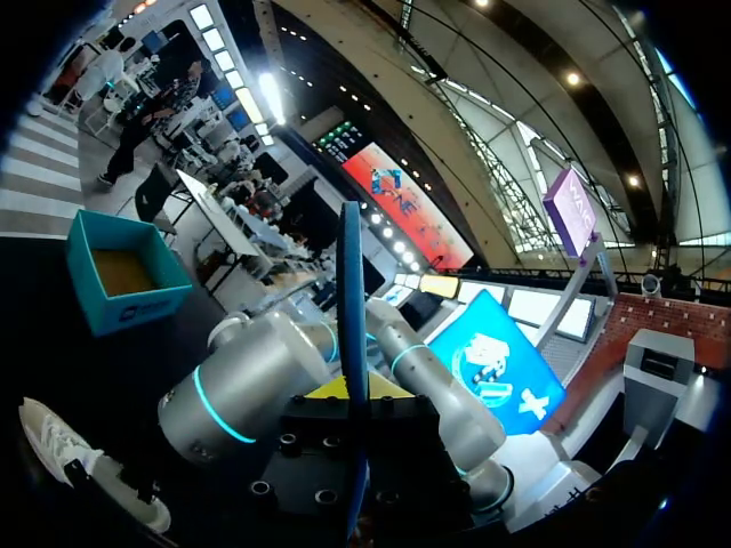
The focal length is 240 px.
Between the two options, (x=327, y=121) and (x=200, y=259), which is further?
(x=327, y=121)

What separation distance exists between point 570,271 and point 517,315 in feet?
5.862

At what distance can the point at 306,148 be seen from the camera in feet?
19.746

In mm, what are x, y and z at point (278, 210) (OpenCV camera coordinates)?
(-2126, -1725, 5607)

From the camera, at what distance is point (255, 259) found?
244.6 cm

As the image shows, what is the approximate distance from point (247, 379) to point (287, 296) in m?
3.123

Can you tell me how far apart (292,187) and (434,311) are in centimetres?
492.4

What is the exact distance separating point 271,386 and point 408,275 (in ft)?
20.654

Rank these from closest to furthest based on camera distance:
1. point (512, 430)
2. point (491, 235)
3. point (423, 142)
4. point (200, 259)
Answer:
point (512, 430) < point (200, 259) < point (423, 142) < point (491, 235)

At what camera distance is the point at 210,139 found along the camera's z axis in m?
4.078

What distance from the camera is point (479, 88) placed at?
11.912 ft

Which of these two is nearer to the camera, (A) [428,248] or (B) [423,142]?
(B) [423,142]

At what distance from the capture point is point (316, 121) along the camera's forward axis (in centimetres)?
569.4

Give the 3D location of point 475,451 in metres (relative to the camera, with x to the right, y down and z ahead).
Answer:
(0.160, 0.244, 0.252)

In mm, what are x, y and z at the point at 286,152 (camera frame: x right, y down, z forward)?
(-2201, -3633, 5967)

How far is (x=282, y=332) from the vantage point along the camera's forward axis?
207 mm

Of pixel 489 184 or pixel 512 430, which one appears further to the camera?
pixel 489 184

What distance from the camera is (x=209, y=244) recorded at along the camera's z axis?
2487 millimetres

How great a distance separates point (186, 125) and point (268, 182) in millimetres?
2799

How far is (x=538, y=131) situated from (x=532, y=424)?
16.861ft

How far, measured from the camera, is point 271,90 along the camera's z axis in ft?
15.445

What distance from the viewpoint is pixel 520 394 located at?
1.132m

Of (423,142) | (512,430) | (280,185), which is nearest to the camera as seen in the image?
(512,430)
